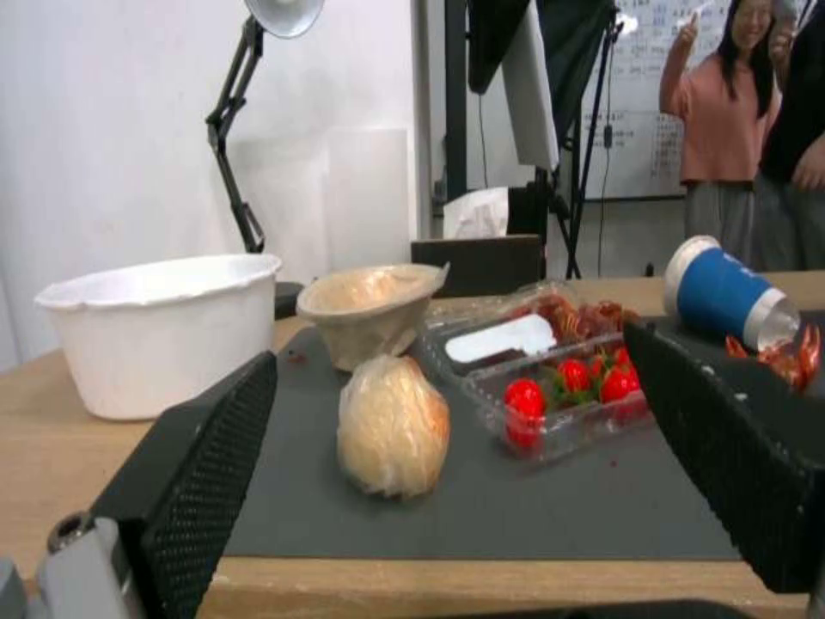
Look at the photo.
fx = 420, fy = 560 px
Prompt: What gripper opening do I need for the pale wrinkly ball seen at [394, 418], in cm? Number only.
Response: 7.3

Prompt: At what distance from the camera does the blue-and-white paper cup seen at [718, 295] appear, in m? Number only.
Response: 0.475

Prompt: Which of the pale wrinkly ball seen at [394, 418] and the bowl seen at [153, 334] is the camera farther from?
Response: bowl

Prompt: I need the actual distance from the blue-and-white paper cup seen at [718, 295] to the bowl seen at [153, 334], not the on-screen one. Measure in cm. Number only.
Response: 58.8

